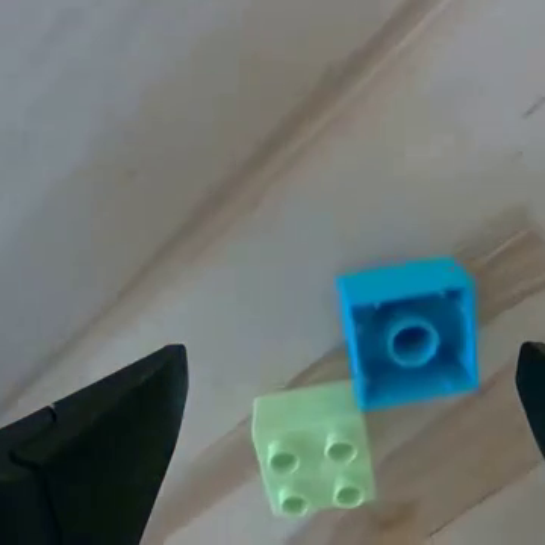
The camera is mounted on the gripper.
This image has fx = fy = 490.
If the blue brick at (x=407, y=333) and the light green brick at (x=312, y=451) traded places in a tray, with the light green brick at (x=312, y=451) moving to where the blue brick at (x=407, y=333) is, which way in the image would the light green brick at (x=312, y=451) move, right or left?
Right
To correct an aim that landed on the blue brick at (x=407, y=333) when the light green brick at (x=312, y=451) was the target, which way in the image should it move, right or left?
Left
